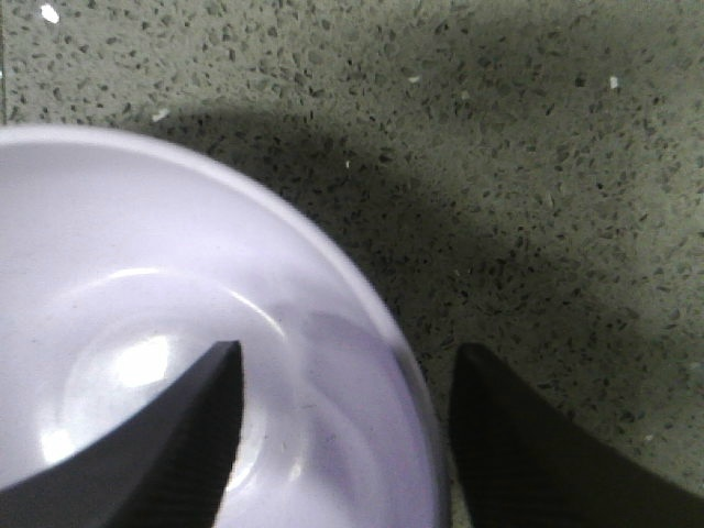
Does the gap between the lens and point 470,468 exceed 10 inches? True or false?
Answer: False.
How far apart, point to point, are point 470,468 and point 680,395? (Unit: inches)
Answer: 3.1 inches.
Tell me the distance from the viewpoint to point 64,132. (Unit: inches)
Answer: 3.6 inches.
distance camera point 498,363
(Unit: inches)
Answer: 4.2 inches.
